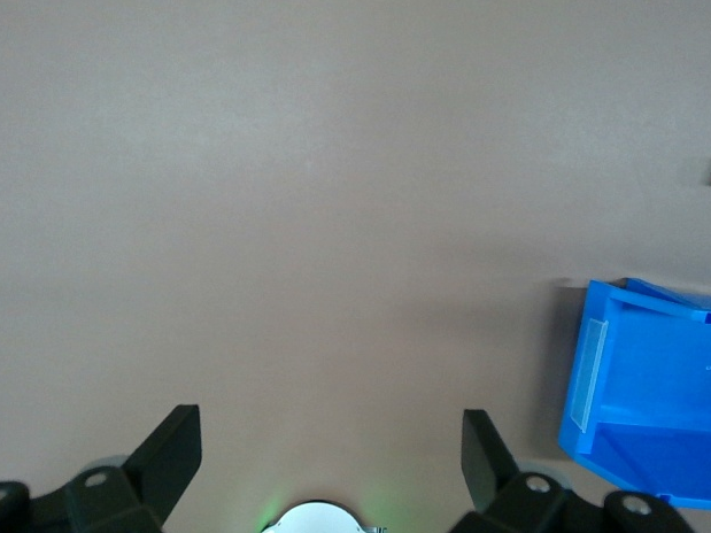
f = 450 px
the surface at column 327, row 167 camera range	58.9 cm
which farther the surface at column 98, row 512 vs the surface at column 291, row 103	the surface at column 291, row 103
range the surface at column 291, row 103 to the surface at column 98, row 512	54.8 cm
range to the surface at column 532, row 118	56.2 cm
